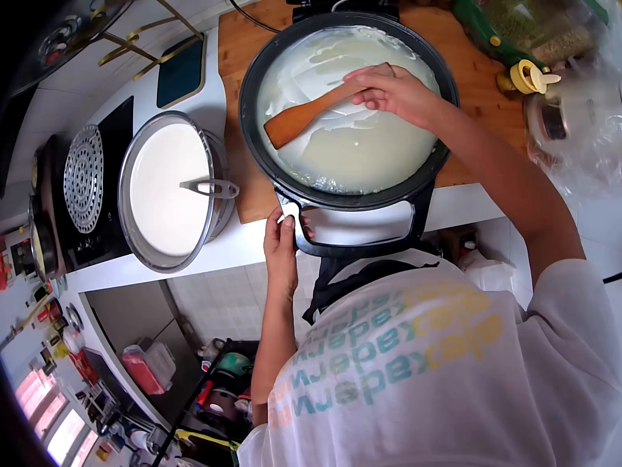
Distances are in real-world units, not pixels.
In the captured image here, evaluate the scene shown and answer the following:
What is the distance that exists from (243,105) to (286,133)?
0.087 m

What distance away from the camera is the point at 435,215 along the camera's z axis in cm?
44.8

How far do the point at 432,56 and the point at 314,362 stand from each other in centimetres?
46.3

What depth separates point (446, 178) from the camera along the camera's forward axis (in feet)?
1.248

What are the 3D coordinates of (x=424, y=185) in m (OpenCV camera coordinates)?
(0.164, -0.072, 0.318)

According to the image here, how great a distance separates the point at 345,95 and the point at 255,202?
0.797 ft

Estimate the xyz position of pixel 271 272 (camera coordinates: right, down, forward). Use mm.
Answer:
(-59, 56, 345)

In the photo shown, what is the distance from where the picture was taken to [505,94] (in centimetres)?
31.3

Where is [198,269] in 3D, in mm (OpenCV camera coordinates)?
(-281, 85, 541)

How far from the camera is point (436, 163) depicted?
31.2 centimetres

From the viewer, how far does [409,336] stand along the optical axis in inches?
6.44

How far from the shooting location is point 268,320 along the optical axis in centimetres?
33.3

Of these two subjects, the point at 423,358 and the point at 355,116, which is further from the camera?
the point at 355,116

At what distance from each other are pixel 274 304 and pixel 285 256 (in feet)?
0.234

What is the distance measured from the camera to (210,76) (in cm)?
42.6

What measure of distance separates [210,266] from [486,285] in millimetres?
879

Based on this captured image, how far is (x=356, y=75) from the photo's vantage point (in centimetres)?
25.1

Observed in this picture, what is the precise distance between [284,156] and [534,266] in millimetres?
377

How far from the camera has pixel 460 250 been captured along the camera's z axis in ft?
2.963
